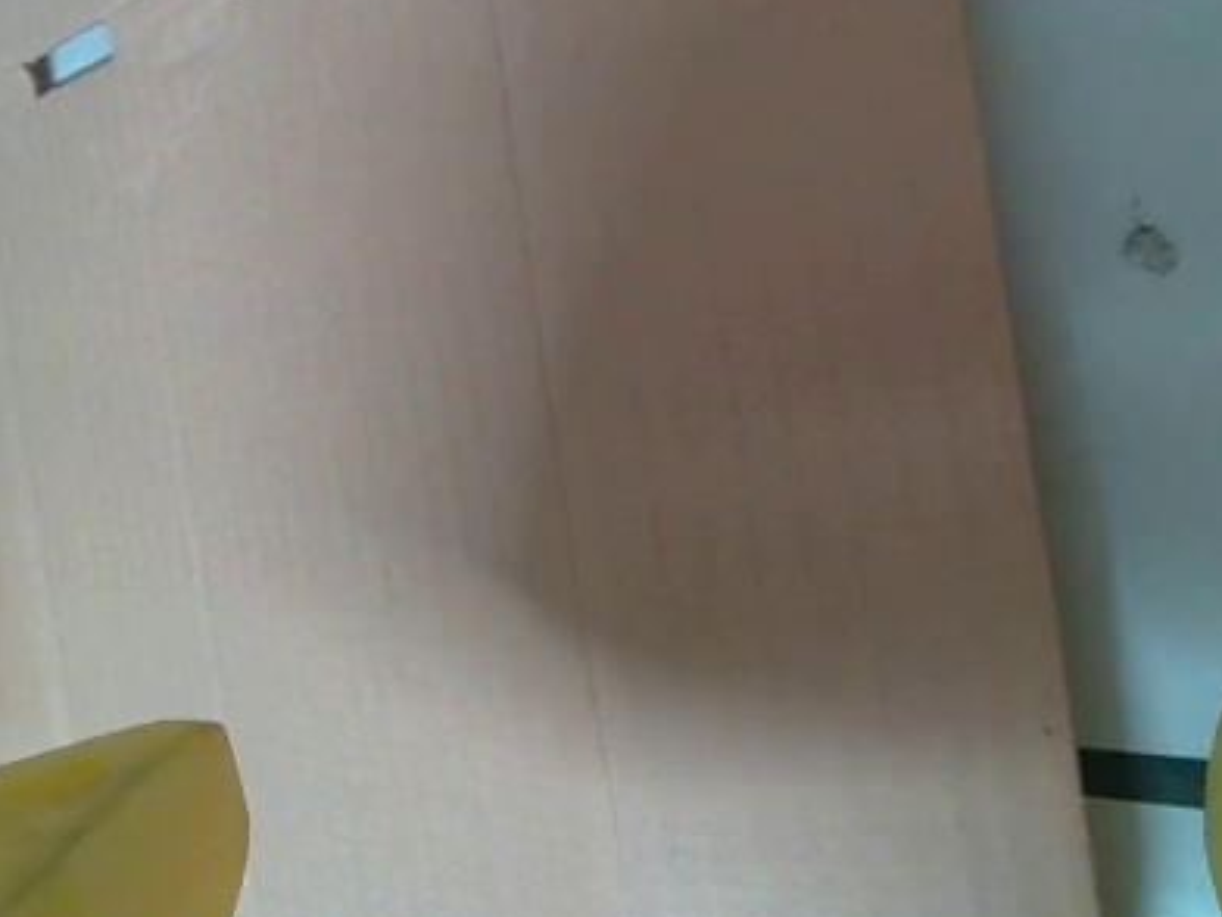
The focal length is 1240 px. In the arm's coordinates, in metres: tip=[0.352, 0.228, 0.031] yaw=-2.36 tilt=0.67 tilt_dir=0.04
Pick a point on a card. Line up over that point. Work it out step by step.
Card: at (631, 344)
Going straight down, the gripper lands at: (828, 702)
Gap right in the image ≈ -0.019 m
Gap up in the image ≈ 0.032 m
Image right, in the arm's axes = (cos(yaw), sin(yaw)) = (cos(-2.36), sin(-2.36)) = (-0.710, -0.704)
Image up, in the arm's axes = (-sin(yaw), cos(yaw)) = (0.704, -0.710)
Move = gap right · image right + gap up · image up = -0.019 · (-0.710, -0.704) + 0.032 · (0.704, -0.710) = (0.036, -0.009) m
Goal = tip + move = (0.352, 0.228) + (0.036, -0.009) = (0.388, 0.219) m
Length of the move = √(0.036² + (-0.009)²) = 0.037 m
Lined up already (within 0.02 m)? 0.037 ≥ 0.02, so no
